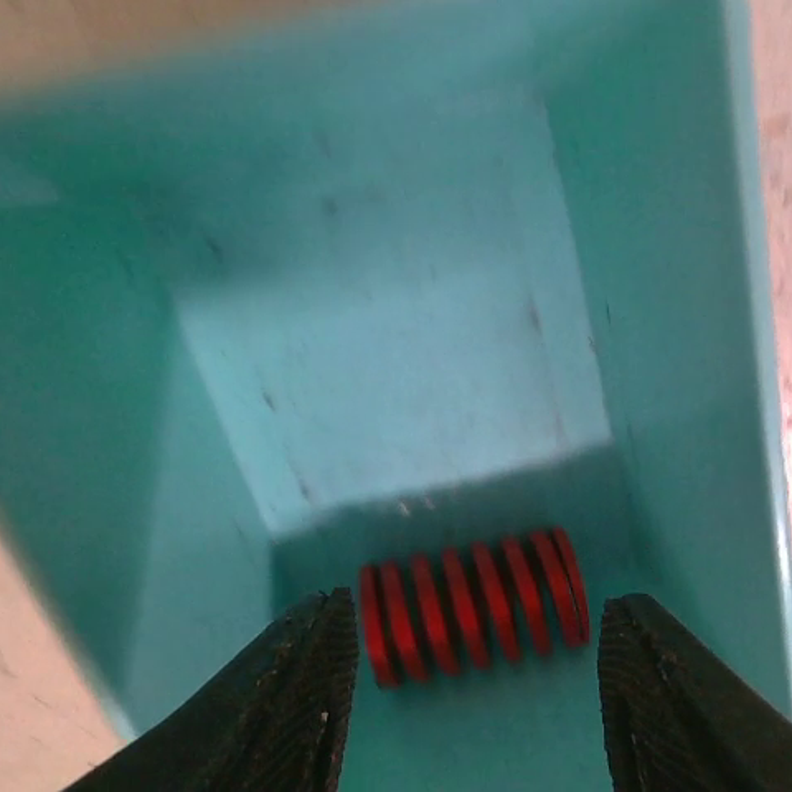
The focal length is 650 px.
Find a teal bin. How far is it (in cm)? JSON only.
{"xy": [322, 296], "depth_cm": 14.5}
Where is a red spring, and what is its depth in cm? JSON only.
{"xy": [431, 614], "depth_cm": 14.9}
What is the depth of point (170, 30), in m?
0.127
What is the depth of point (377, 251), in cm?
14.3
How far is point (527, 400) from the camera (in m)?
0.160
